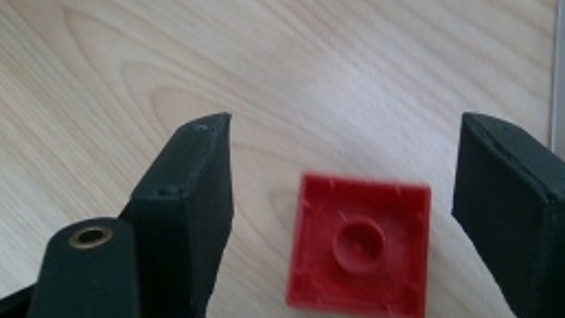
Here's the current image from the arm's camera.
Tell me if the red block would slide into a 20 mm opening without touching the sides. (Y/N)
N
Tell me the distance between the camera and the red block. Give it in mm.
119 mm
